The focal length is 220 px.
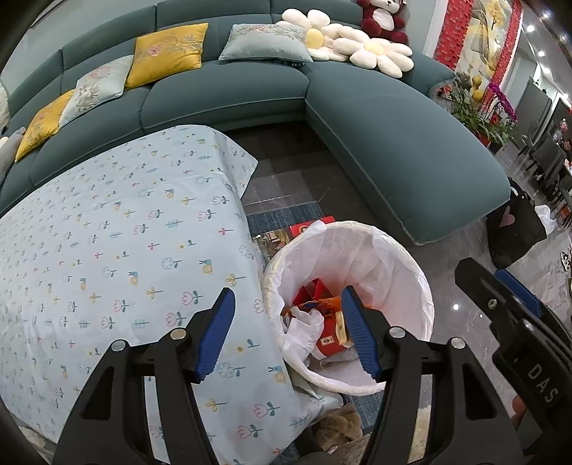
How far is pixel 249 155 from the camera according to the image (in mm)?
523

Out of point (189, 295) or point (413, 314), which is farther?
point (413, 314)

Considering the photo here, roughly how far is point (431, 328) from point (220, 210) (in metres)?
0.34

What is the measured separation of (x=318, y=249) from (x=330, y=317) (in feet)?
0.43

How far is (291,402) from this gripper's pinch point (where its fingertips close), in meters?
0.13

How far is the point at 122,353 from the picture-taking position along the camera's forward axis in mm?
55

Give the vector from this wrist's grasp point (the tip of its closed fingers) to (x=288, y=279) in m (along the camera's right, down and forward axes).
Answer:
(0.003, 0.043, 0.224)

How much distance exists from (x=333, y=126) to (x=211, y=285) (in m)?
0.64

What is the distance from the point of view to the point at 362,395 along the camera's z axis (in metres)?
0.19

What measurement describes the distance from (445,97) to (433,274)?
5.205 ft

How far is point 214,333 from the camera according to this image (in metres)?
0.08

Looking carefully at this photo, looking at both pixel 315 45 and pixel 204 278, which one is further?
pixel 315 45

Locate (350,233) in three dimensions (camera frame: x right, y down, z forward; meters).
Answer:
(0.101, 0.002, 0.338)

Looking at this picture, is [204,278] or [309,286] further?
[309,286]

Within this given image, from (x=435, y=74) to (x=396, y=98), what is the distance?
0.64 meters

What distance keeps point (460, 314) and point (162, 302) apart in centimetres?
98.9

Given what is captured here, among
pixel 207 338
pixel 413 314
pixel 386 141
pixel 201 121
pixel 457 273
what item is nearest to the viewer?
pixel 207 338

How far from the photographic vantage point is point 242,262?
0.24 m

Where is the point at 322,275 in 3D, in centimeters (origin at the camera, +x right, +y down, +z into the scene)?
(7.2, 8.7, 43.7)

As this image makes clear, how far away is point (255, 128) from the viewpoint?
1.14 m

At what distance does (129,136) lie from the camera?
0.64m

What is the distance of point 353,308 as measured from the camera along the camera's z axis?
0.323 feet

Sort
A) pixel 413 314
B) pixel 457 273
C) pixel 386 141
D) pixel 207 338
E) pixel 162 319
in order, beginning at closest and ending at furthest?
pixel 207 338, pixel 457 273, pixel 162 319, pixel 413 314, pixel 386 141

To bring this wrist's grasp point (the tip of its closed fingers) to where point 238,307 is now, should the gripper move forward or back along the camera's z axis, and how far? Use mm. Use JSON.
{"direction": "forward", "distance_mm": 78}

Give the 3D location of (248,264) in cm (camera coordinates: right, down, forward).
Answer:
(-4.2, 3.6, 24.0)

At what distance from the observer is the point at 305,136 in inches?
44.71

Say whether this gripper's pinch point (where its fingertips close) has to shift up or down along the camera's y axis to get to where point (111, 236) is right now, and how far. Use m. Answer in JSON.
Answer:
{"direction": "up", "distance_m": 0.028}
